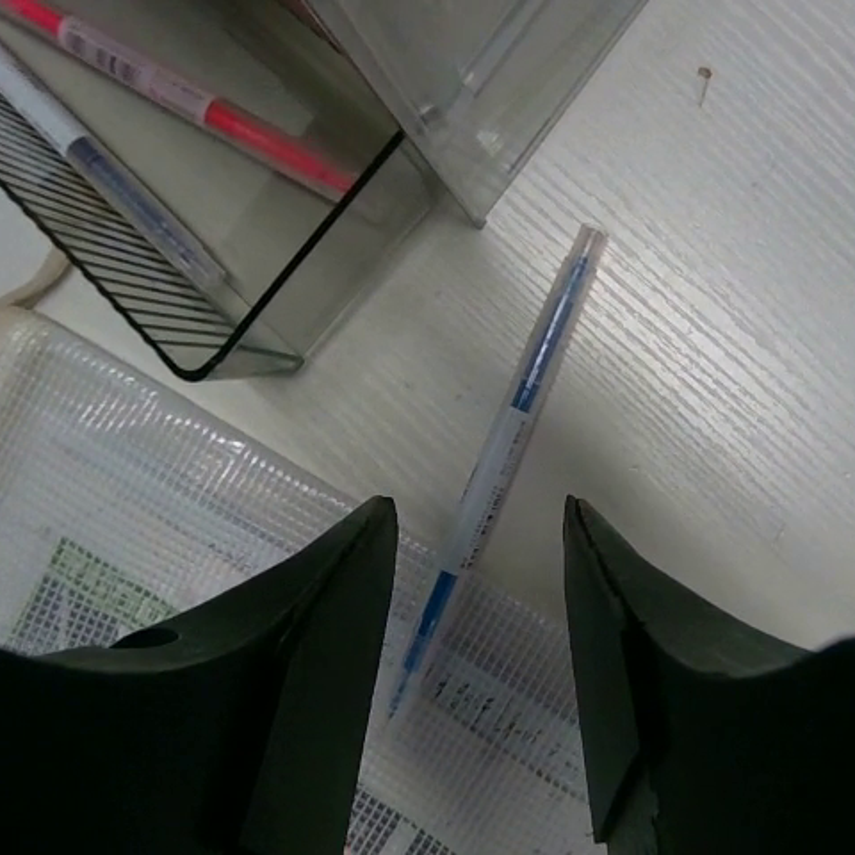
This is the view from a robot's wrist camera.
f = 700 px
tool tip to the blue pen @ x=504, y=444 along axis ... 41 millimetres
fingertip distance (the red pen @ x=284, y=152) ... 124 millimetres
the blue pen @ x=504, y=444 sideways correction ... Right 5 millimetres
